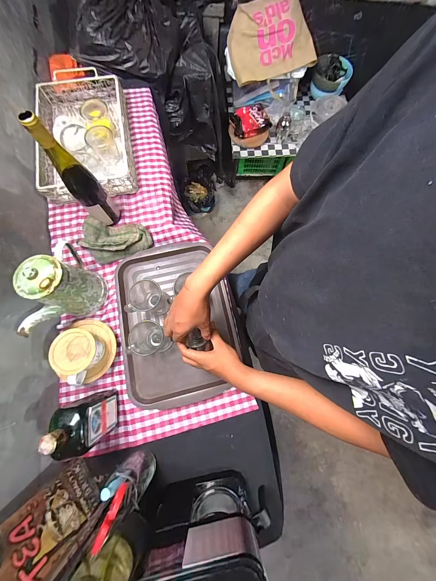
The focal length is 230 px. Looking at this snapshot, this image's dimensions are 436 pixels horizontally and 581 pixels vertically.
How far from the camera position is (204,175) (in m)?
1.41

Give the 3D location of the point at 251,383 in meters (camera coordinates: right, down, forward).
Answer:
(0.066, 0.169, 0.452)

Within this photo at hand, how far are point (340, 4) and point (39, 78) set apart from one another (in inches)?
55.38

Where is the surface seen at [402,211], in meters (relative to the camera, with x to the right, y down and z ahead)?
(0.144, -0.063, 0.170)

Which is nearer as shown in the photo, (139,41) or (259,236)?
(259,236)

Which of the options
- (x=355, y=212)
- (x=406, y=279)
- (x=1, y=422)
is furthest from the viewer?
(x=1, y=422)

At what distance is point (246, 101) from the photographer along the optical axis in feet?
4.04

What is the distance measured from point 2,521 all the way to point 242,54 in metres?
1.64

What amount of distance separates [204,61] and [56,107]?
58.8 centimetres

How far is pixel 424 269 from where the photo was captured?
0.16 metres

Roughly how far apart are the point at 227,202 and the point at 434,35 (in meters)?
1.53

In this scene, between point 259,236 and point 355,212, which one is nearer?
point 355,212

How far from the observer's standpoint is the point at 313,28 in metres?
1.06

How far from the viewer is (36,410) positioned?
58.2 cm

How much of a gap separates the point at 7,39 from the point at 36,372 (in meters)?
0.96

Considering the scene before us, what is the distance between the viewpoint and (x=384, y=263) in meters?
0.19

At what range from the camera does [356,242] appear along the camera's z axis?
0.682 ft

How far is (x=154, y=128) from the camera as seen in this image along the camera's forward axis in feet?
2.59

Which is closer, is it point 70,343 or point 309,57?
point 70,343

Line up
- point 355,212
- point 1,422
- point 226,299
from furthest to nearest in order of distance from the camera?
point 226,299 → point 1,422 → point 355,212

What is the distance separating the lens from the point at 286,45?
0.98m

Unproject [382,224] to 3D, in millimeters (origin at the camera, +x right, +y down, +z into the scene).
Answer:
(138, -57, 185)

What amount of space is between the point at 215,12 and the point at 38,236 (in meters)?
1.45
